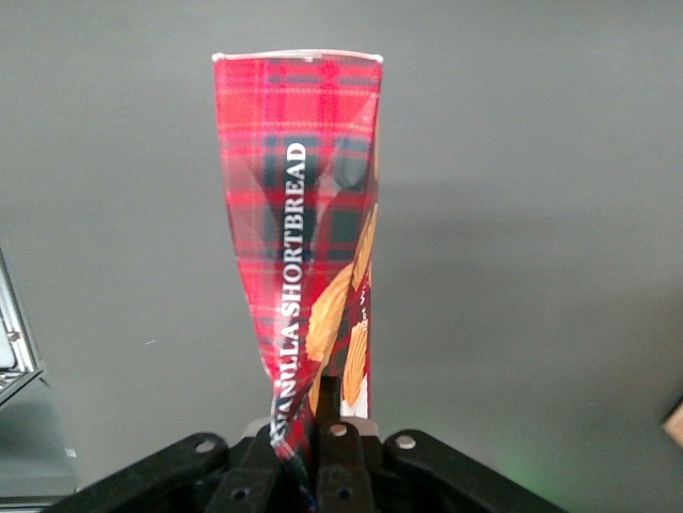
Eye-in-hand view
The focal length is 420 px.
The red cookie box at (298, 214) lies at roughly 9 centimeters from the camera.
In this photo, of pixel (37, 219) and pixel (329, 268), the one closer to the camera is pixel (329, 268).
The z-distance from the camera to pixel (492, 390) is 65 centimeters.
The distance from the camera to pixel (331, 47) is 49 centimeters.
